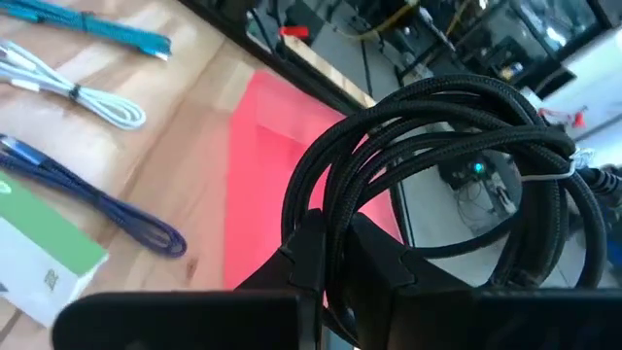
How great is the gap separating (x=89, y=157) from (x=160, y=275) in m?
0.110

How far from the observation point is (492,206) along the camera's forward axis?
3.343 meters

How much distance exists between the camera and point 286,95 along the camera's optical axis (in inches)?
15.64

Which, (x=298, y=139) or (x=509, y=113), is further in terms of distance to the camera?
(x=298, y=139)

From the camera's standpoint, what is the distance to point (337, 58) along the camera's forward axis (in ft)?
10.756

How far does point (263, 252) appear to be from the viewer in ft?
1.014

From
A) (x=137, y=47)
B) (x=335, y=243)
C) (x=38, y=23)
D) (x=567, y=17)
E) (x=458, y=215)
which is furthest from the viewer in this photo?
(x=567, y=17)

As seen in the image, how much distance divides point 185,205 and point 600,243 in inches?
10.72

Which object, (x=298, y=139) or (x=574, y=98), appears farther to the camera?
(x=574, y=98)

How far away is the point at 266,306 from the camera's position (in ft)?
0.115

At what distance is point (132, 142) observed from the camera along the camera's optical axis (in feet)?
0.927

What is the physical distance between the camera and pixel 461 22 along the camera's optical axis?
421.6 cm

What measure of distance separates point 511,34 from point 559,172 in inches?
199.88

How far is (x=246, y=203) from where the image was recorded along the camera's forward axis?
0.311 metres

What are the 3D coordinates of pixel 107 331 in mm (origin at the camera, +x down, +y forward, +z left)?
(17, 35, 23)

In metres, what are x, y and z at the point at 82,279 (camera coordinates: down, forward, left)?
(0.045, 0.136, 0.098)

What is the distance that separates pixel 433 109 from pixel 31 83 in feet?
0.986

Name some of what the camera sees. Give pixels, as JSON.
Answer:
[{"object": "black coiled cable", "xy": [427, 185]}]
